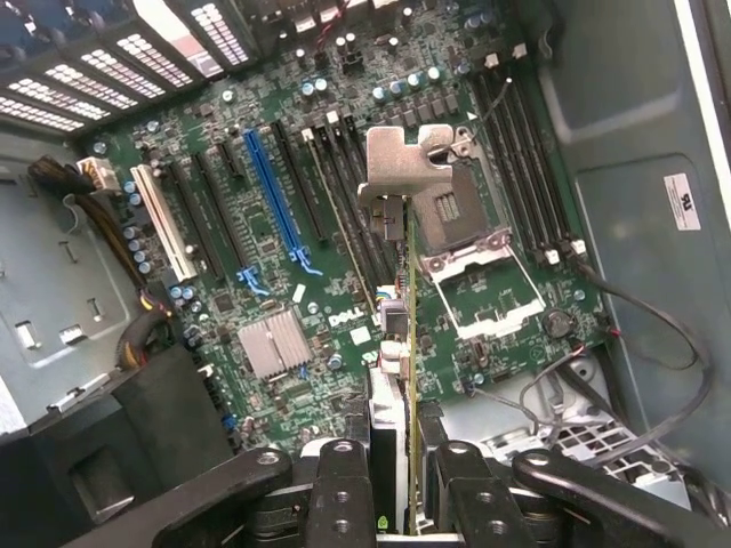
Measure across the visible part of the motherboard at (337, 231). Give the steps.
Real size ≈ 30.8 cm
Opposite edges: (171, 301), (554, 142)
Size in the image = √((554 − 171)² + (301 − 142)²) = 415 px
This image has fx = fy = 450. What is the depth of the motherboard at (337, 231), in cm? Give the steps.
Depth = focal length × real size / size in the image = 450 × 30.8 / 415 = 33.4 cm
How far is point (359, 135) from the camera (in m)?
0.324
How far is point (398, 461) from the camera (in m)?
0.128
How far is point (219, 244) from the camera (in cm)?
33.4
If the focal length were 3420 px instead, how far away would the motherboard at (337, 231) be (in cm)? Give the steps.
Depth = focal length × real size / size in the image = 3420 × 30.8 / 415 = 253.8 cm
